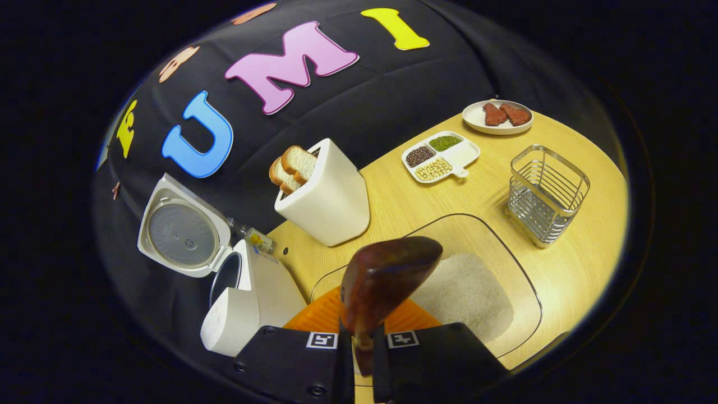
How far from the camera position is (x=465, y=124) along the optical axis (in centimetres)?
38.2

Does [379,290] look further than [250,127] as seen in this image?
No

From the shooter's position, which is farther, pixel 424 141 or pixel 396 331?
pixel 424 141

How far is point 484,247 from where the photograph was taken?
199 millimetres

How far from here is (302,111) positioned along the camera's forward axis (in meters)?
0.448

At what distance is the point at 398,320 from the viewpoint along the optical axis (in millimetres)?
82

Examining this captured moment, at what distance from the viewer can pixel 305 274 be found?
371 mm

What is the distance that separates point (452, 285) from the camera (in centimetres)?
18.6

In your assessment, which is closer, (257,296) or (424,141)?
(257,296)

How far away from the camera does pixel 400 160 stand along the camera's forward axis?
0.450 meters

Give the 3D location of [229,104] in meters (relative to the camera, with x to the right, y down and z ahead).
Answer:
(-0.407, -0.363, 0.350)

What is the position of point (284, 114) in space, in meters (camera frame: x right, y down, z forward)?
(-0.230, -0.316, 0.437)

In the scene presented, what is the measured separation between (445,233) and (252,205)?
2.093ft

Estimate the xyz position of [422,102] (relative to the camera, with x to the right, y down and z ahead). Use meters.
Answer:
(0.215, -0.410, 0.499)

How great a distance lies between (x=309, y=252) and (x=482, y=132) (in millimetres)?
543

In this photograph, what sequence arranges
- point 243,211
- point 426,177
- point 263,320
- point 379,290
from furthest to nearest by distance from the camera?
point 243,211 > point 426,177 > point 263,320 > point 379,290

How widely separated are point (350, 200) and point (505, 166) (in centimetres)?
30.3

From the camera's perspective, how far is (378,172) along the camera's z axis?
1.537 ft

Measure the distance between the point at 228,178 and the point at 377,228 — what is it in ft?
1.794

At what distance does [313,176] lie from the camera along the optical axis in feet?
0.904

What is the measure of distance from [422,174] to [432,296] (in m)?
0.264

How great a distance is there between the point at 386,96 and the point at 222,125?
542 mm

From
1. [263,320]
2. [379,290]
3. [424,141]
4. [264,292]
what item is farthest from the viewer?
[424,141]
